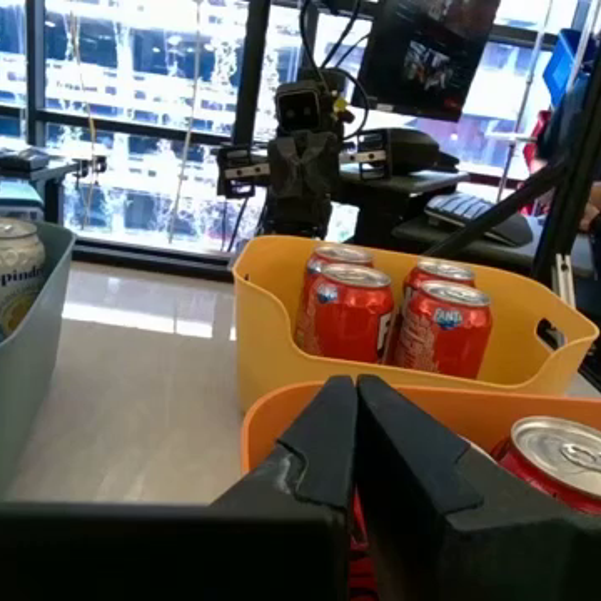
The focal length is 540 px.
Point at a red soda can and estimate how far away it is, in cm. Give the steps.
Position in the image: (348, 303)
Edges: (304, 303), (389, 321)
Size in pixels = √((389 - 304)² + (321 - 303)²) = 87 px
Physical size ≈ 6.8 cm
Distance = focal length · physical size / size in pixels = 540 · 6.8 / 87 = 42.2 cm
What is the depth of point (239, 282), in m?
0.41
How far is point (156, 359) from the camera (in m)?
0.51
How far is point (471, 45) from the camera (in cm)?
126.7
